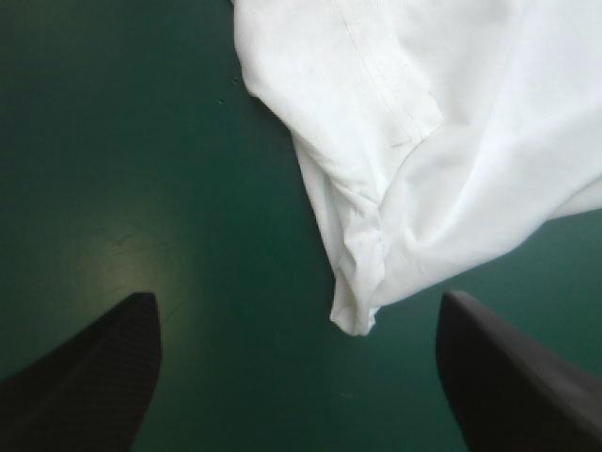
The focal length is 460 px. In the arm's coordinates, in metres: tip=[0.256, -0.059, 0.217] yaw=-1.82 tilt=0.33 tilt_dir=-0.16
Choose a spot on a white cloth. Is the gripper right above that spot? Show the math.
White cloth: pixel (444, 120)
Where the gripper would land: (308, 249)
Gap right in the image ≈ 0.076 m
Gap up in the image ≈ 0.070 m
Image right, in the arm's axes = (cos(yaw), sin(yaw)) = (cos(-1.82), sin(-1.82)) = (-0.247, -0.969)
Image up, in the arm's axes = (-sin(yaw), cos(yaw)) = (0.969, -0.247)
Move = gap right × image right + gap up × image up = 0.076 × (-0.247, -0.969) + 0.070 × (0.969, -0.247) = (0.049, -0.091) m
New position = tip + move = (0.256, -0.059) + (0.049, -0.091) = (0.305, -0.150) m
Distance to move = √(0.049² + (-0.091)²) = 0.103 m
Lined up (within 0.02 m)? 0.103 ≥ 0.02, so no
